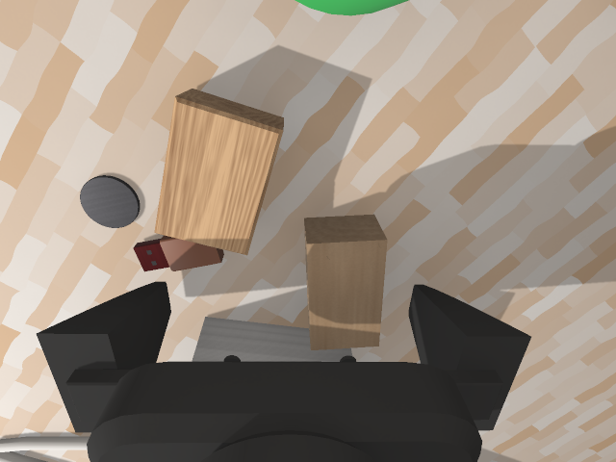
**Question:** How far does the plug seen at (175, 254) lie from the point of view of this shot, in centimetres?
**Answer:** 14.8 centimetres

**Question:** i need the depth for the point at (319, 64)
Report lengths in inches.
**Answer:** 4.9 inches

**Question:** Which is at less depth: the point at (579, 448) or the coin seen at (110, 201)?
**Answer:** The coin seen at (110, 201)

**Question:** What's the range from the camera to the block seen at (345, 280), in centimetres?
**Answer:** 14.0 centimetres

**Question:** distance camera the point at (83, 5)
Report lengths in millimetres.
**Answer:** 114 millimetres

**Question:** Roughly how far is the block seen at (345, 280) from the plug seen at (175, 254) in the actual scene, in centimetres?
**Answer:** 6.9 centimetres

